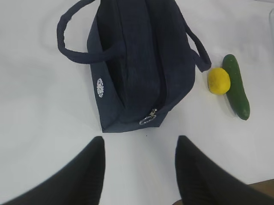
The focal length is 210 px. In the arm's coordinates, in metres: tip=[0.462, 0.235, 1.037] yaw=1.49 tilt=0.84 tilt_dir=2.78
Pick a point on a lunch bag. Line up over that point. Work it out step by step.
Lunch bag: pixel (137, 64)
Spot straight below the gripper: (89, 178)
Offset right in the picture ≈ 0.033 m
Offset up in the picture ≈ 0.137 m
Picture right, in the arm's axes = (cos(yaw), sin(yaw)) = (cos(1.49), sin(1.49)) = (0.081, 0.997)
Picture up, in the arm's axes = (-sin(yaw), cos(yaw)) = (-0.997, 0.081)
Move = offset right × picture right + offset up × picture up = 0.033 × (0.081, 0.997) + 0.137 × (-0.997, 0.081) = (-0.134, 0.044) m
Target = tip + move = (0.462, 0.235) + (-0.134, 0.044) = (0.328, 0.279) m
Distance to move = √((-0.134)² + 0.044²) = 0.141 m
Already lined up (within 0.02 m)? 0.141 ≥ 0.02, so no
